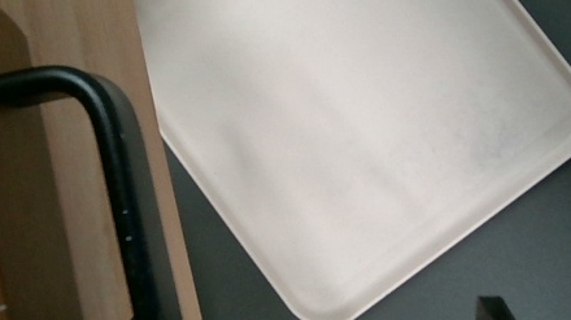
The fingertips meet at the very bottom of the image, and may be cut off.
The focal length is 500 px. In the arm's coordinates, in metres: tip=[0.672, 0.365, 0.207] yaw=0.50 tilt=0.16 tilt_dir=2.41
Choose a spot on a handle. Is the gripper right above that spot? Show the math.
Handle: at (129, 198)
Spot straight below the gripper: (360, 211)
Offset right in the image ≈ -0.040 m
Offset up in the image ≈ 0.038 m
Image right, in the arm's axes = (cos(yaw), sin(yaw)) = (cos(0.50), sin(0.50)) = (0.878, 0.479)
Image up, in the arm's axes = (-sin(yaw), cos(yaw)) = (-0.479, 0.878)
Move = offset right · image right + offset up · image up = -0.040 · (0.878, 0.479) + 0.038 · (-0.479, 0.878) = (-0.053, 0.014) m
Target = tip + move = (0.672, 0.365) + (-0.053, 0.014) = (0.619, 0.379) m
Length of the move = √((-0.053)² + 0.014²) = 0.055 m
Lined up (within 0.02 m)? 0.055 ≥ 0.02, so no
